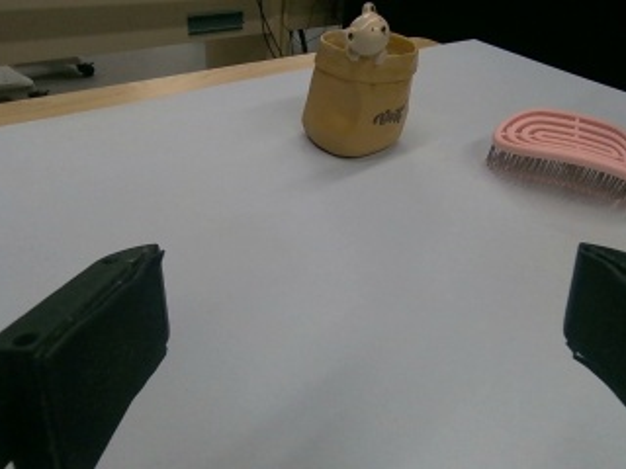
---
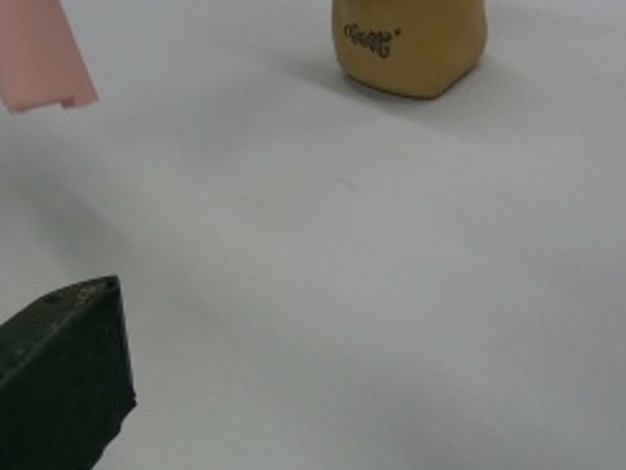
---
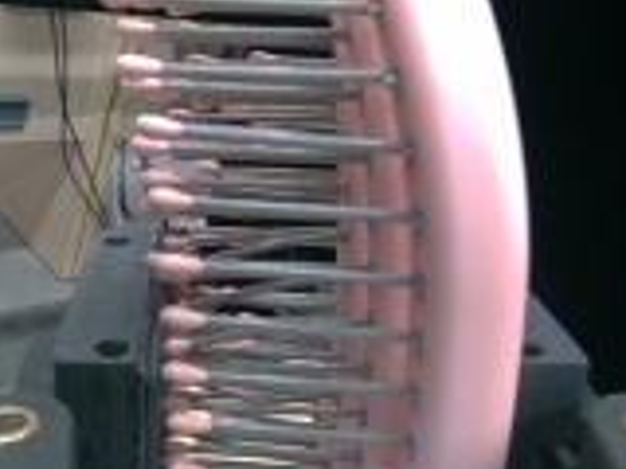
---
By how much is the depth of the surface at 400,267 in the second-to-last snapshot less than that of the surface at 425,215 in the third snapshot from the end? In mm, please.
69 millimetres
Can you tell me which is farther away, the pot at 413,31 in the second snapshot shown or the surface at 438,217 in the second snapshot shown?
the pot at 413,31 in the second snapshot shown
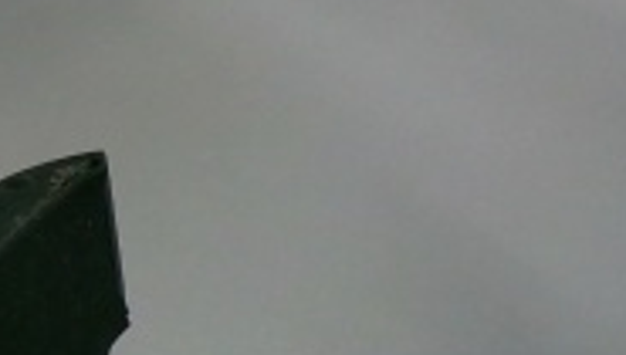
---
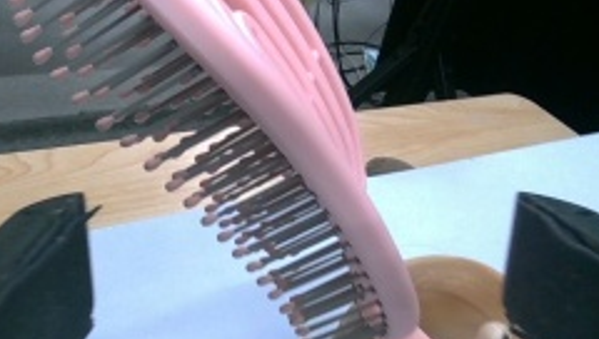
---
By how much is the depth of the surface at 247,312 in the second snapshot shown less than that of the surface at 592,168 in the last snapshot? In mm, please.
258 millimetres
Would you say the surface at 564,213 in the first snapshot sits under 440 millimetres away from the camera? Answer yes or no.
yes
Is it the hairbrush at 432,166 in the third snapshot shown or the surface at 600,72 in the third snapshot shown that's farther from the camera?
the surface at 600,72 in the third snapshot shown
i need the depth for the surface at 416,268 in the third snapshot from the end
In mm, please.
78 millimetres
